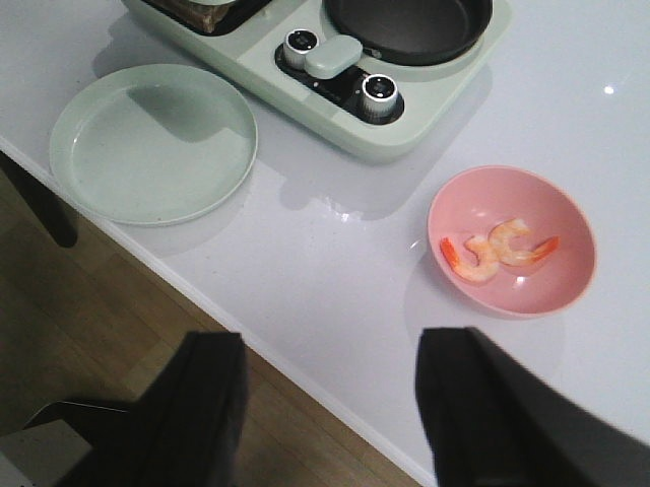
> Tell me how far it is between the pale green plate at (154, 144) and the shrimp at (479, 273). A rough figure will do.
approximately 32 centimetres
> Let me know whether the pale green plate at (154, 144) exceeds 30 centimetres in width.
nope
